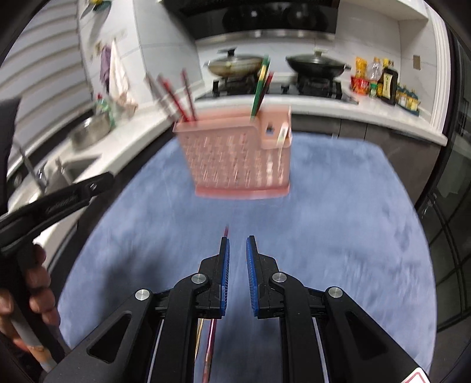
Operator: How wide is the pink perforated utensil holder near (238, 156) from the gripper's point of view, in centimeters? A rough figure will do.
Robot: 18 cm
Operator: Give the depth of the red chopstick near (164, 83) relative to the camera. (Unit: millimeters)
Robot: 259 mm
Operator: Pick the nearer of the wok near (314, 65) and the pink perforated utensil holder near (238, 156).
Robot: the pink perforated utensil holder
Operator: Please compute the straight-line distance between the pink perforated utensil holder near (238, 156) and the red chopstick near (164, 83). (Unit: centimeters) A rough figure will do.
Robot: 19 cm
